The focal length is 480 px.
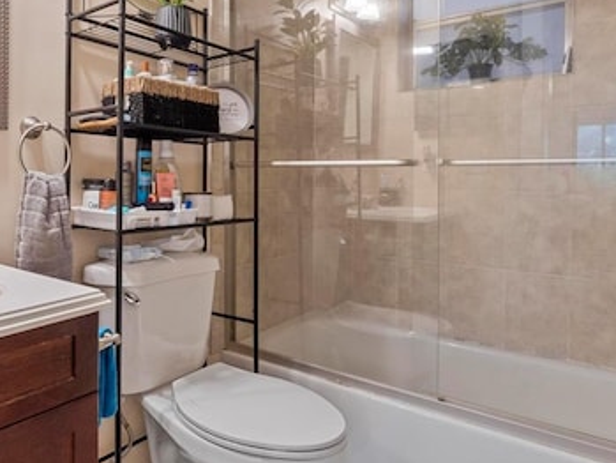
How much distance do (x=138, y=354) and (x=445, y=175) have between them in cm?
145

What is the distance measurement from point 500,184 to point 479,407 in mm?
874

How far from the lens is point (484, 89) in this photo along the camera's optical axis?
2.10m

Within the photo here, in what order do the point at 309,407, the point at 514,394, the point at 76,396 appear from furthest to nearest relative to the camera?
the point at 514,394 → the point at 309,407 → the point at 76,396

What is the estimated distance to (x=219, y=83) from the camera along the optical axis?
5.56 ft

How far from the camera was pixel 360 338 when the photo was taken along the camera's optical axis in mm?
2177

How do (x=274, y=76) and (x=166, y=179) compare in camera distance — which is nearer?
(x=166, y=179)

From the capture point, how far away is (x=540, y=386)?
204cm

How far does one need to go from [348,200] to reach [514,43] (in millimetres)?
900

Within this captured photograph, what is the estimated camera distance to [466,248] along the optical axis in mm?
2207

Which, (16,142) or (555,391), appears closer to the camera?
(16,142)

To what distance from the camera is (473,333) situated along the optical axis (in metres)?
2.20

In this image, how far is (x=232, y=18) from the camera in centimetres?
197

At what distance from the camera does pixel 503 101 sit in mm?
2086

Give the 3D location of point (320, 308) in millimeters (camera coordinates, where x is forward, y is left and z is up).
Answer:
(2251, -30, -333)

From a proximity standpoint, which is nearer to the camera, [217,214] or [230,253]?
[217,214]

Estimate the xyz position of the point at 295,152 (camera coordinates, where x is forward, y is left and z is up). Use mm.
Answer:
(2146, 70, 356)

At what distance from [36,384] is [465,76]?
1.95 meters

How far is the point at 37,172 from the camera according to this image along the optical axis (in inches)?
45.9

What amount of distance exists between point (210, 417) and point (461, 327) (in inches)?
51.1

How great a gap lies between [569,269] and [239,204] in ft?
4.20

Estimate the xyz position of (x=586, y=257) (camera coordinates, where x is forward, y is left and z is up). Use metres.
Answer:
(2.04, -0.99, -0.08)

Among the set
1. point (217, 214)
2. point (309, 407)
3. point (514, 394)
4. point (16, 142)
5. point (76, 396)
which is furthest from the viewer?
point (514, 394)
